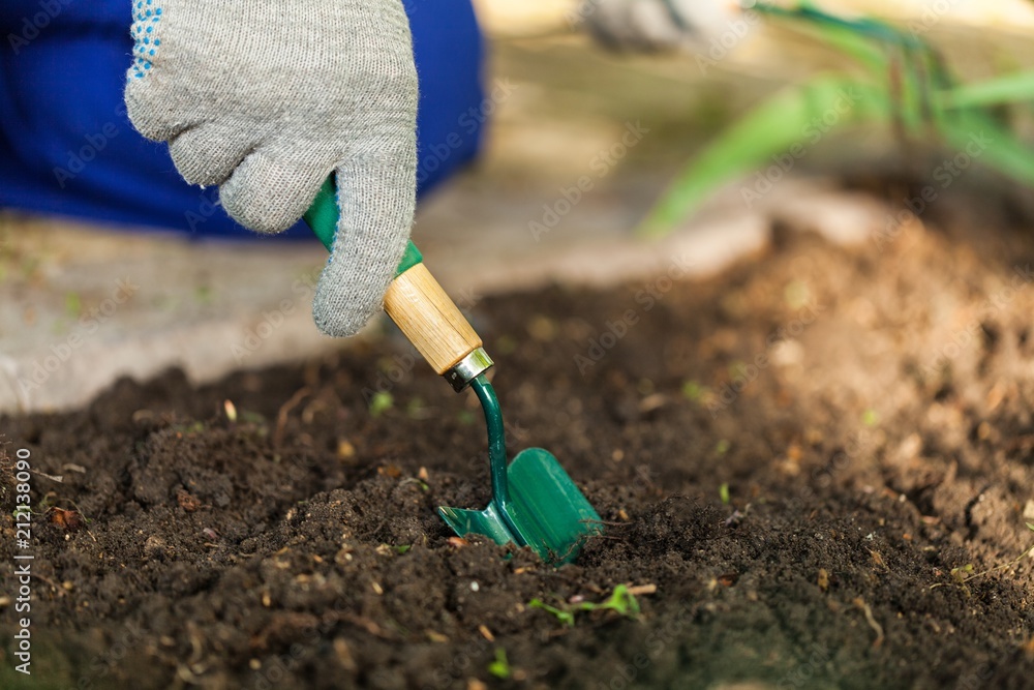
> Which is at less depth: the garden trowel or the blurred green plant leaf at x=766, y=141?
The garden trowel.
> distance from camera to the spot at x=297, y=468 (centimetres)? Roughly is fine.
45 centimeters.
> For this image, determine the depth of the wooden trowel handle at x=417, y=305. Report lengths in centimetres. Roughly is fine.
41 centimeters.
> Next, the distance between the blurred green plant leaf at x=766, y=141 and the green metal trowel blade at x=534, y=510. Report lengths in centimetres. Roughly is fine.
29 centimeters.
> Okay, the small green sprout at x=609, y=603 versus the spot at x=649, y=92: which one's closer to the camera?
The small green sprout at x=609, y=603.
